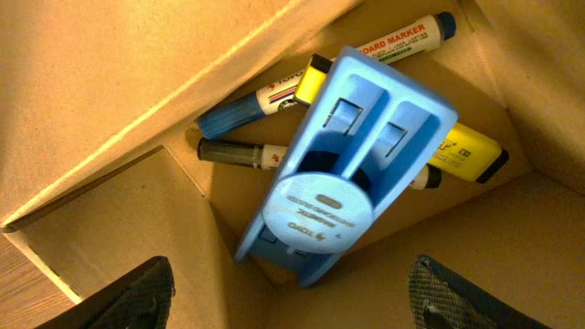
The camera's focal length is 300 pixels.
Query: I need the width of the blue case at (378, 122).
Result: Approx. 53mm
Query: Nearer to camera: the blue case at (378, 122), or the yellow highlighter at (470, 155)?
Result: The blue case
Query: How far from the yellow highlighter at (470, 155) is the blue case at (378, 122)?
Result: Approx. 66mm
Query: How much distance separates the camera from the blue marker at (421, 37)?
Result: Approx. 140mm
